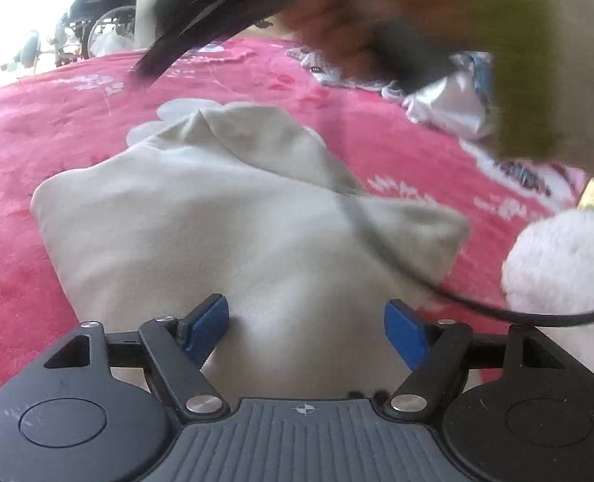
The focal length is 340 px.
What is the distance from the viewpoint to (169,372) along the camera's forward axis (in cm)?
7.1

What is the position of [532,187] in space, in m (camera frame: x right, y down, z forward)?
(0.371, -0.079, 0.443)

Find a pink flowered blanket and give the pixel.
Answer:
[4,176]

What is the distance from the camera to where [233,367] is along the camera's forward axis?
12.1 centimetres

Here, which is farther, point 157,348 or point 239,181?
point 239,181

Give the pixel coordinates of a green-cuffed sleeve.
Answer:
(522,57)

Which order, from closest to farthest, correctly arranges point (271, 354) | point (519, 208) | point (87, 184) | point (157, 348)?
point (157, 348)
point (271, 354)
point (87, 184)
point (519, 208)

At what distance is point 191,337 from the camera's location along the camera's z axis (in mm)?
98

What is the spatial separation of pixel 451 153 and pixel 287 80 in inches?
13.38

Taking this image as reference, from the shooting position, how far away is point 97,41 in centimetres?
147.2

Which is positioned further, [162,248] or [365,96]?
[365,96]

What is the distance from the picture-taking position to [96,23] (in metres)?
1.438

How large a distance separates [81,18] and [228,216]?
213.0cm

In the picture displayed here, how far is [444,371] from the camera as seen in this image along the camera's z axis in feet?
0.231

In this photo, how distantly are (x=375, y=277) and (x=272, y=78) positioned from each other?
0.562m

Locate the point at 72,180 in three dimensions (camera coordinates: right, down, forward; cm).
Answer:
(-14.5, -3.7, 18.4)

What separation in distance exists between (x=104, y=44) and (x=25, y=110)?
1545mm

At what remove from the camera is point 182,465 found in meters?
0.044

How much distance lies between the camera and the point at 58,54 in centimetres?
153.4
